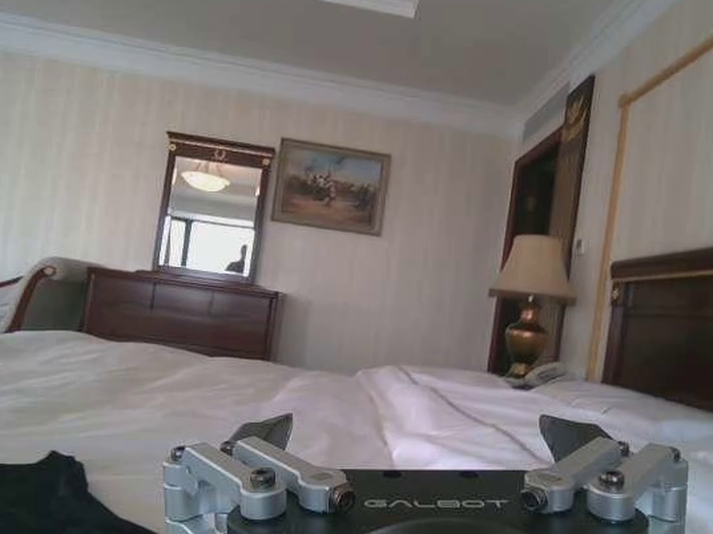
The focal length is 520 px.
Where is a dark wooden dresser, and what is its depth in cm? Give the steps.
Pixel: (214, 318)
Endpoints: (87, 299), (274, 326)
Apparent size = sqrt((274 - 87)^2 + (326 - 299)^2) = 189 px
Physical size ≈ 113.0 cm
Depth = focal length * physical size / apparent size = 520 * 113.0 / 189 = 310.9 cm
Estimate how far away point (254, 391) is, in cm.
125.2
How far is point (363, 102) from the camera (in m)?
3.766
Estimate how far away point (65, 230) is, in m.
3.531
